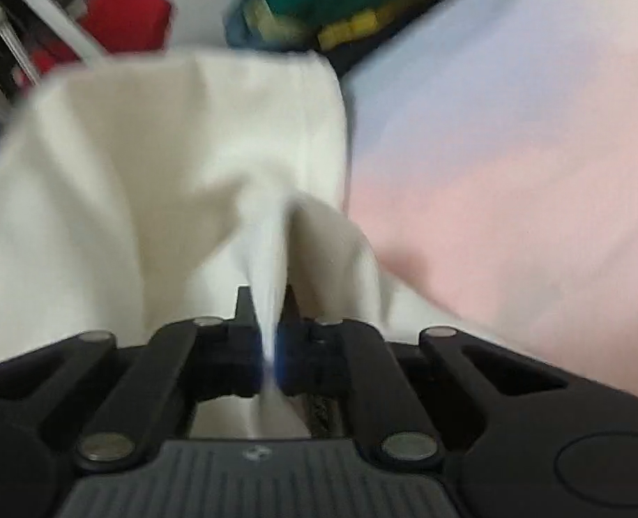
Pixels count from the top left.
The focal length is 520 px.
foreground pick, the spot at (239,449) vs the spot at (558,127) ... spot at (239,449)
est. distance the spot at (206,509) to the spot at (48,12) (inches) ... 34
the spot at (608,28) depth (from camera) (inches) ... 8
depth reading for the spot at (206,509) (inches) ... 2
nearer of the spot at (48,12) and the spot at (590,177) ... spot at (590,177)
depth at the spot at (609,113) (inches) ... 7
